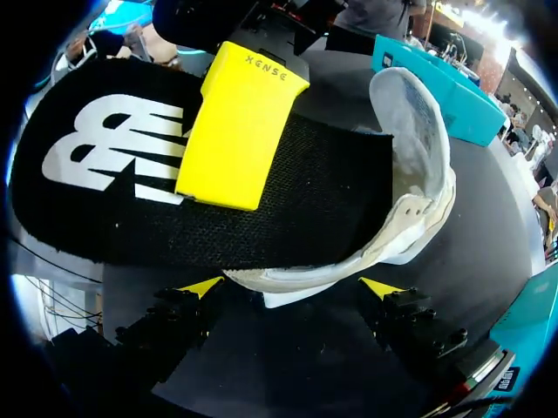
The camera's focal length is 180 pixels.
**Question:** What depth would a depth sensor at the camera report for point column 351, row 75? Use inches.
**Answer:** 15.6

**Question:** What depth would a depth sensor at the camera report for point column 334, row 360? Use inches.
**Answer:** 5.5

**Question:** What depth would a depth sensor at the camera report for point column 180, row 277? Use inches.
**Answer:** 7.2

**Question:** What depth would a depth sensor at the camera report for point column 319, row 305? Use inches.
**Answer:** 6.6

**Question:** What depth would a depth sensor at the camera report for point column 278, row 352? Use inches.
**Answer:** 5.8

**Question:** What depth would a depth sensor at the camera report for point column 296, row 333? Use inches.
**Answer:** 6.1

**Question:** How far away does point column 232, row 311 sit from the point where this was shot? Use inches.
**Answer:** 6.6

